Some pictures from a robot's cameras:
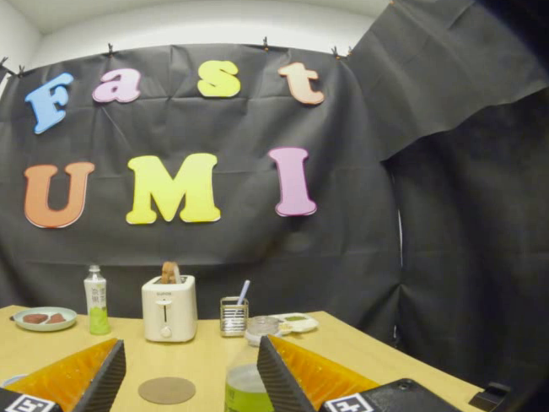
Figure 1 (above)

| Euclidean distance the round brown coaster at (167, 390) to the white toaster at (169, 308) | 26.1cm |
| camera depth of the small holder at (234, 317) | 62.3cm |
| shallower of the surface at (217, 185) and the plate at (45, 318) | the plate at (45, 318) |
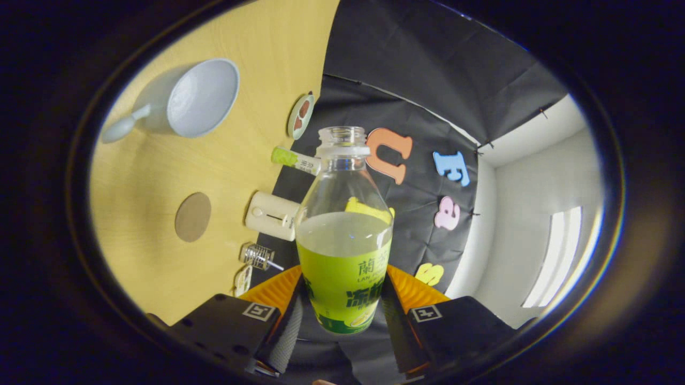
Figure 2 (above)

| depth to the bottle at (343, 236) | 8.7cm |
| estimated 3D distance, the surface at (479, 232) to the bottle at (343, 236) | 167.6cm |
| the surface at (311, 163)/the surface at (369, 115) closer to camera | the surface at (311, 163) |
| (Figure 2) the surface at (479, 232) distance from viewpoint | 118.8cm |
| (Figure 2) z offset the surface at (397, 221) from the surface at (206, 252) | 57.3cm |
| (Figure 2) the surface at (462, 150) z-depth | 106.8cm |
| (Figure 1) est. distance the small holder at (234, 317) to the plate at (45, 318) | 53.3cm |
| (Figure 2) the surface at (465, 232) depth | 105.0cm |
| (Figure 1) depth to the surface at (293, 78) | 110.6cm |
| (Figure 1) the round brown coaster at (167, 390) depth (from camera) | 30.5cm |
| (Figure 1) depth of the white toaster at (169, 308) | 54.3cm |
